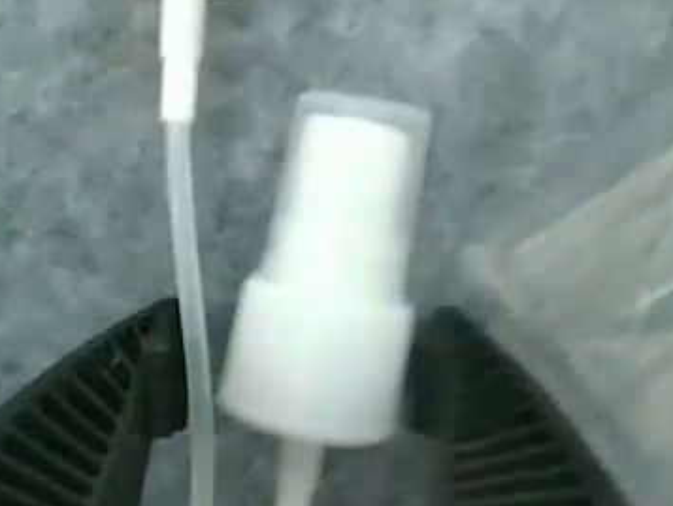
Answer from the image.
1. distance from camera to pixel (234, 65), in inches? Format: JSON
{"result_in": 4.7}
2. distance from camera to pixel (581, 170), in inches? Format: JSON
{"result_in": 5.1}
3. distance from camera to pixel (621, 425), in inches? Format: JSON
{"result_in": 5.4}
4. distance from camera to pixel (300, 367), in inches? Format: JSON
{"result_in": 4.5}
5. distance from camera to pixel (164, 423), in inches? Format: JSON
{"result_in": 4.6}
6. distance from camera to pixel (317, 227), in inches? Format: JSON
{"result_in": 4.6}
